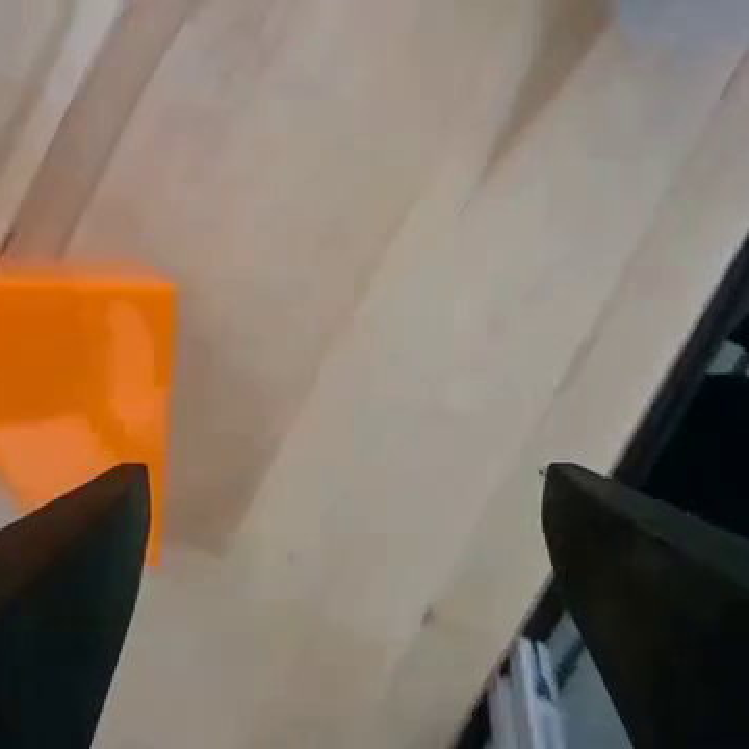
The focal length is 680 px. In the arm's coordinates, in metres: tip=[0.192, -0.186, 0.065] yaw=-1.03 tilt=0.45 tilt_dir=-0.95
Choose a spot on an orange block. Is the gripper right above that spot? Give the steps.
Orange block: pixel (26, 344)
Spot straight below the gripper: (204, 374)
Gap right in the picture ≈ -0.044 m
Gap up in the picture ≈ 0.020 m
Picture right, in the arm's axes = (cos(yaw), sin(yaw)) = (cos(-1.03), sin(-1.03)) = (0.515, -0.857)
Picture up, in the arm's axes = (-sin(yaw), cos(yaw)) = (0.857, 0.515)
Move = gap right · picture right + gap up · picture up = -0.044 · (0.515, -0.857) + 0.020 · (0.857, 0.515) = (-0.006, 0.048) m
New position = tip + move = (0.192, -0.186) + (-0.006, 0.048) = (0.186, -0.138) m
Length of the move = √((-0.006)² + 0.048²) = 0.048 m
Lined up (within 0.02 m)? 0.048 ≥ 0.02, so no
